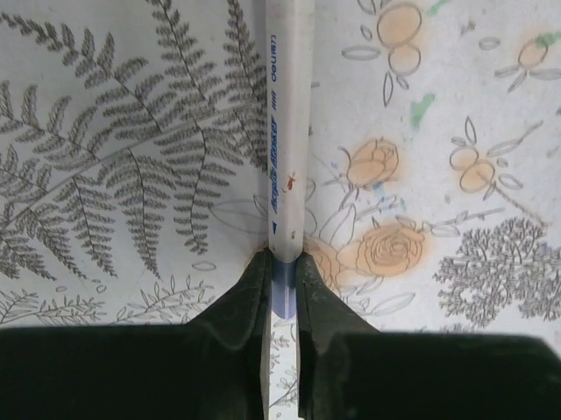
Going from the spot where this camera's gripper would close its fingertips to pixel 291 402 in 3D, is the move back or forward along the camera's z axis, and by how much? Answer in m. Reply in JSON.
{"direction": "forward", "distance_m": 0.054}

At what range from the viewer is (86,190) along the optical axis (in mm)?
136

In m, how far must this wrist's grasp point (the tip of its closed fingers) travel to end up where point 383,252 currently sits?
0.04

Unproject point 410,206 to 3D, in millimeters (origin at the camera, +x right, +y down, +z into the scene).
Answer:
(49, -1, 140)

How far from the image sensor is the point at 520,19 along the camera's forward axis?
108mm

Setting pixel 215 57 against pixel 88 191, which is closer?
pixel 215 57

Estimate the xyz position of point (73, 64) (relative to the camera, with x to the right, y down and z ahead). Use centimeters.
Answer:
(-6.2, -4.4, 11.4)

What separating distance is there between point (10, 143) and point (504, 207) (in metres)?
0.18

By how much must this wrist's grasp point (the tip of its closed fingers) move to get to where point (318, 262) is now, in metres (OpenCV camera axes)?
(0.014, 0.001, 0.004)

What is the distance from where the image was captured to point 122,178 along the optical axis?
0.437 ft

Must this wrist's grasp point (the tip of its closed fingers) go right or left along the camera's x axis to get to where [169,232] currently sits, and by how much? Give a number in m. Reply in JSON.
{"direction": "left", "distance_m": 0.044}

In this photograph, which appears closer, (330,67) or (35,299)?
(330,67)

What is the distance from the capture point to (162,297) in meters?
0.16

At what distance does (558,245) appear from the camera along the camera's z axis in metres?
0.15

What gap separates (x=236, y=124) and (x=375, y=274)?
0.276 ft

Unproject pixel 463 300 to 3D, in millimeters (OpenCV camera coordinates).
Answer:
(82, 41, 165)

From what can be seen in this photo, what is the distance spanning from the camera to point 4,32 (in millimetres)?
109

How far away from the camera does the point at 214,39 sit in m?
0.11

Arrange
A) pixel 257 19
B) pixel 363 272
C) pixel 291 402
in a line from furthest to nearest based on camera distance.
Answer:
pixel 291 402 → pixel 363 272 → pixel 257 19

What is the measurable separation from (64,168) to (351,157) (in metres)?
0.10

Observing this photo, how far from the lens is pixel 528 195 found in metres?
0.14

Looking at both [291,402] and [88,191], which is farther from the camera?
[291,402]

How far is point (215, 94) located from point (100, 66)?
1.36 inches

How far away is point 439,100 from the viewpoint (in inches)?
4.71

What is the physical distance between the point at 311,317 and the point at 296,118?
0.06 m

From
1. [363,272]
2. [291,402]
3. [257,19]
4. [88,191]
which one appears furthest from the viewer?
[291,402]

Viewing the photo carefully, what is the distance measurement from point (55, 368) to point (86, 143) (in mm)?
111
